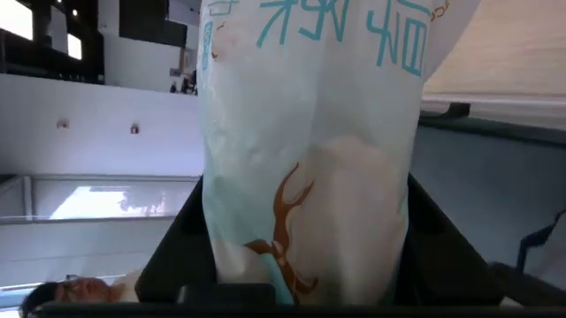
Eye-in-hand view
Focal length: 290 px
How far off is the spot at pixel 156,285 from whoever took this picture? No need to be exact. Use a full sentence.
The camera is separated from the spot at pixel 156,285 by 69 mm.
Looking at this photo, what's the depth of the spot at pixel 233,289? No need to be exact. Use a full sentence.
In camera coordinates, the spot at pixel 233,289 has a depth of 64 mm.
What's the straight distance from the spot at pixel 197,268 over to the spot at pixel 233,289? No need to be exact. Use a full sentence.
The estimated distance from the spot at pixel 233,289 to the spot at pixel 197,268 is 15 mm.
What is the distance between the camera and the spot at pixel 197,268? No need to be exact. Use a full sentence.
The spot at pixel 197,268 is at a depth of 74 mm.
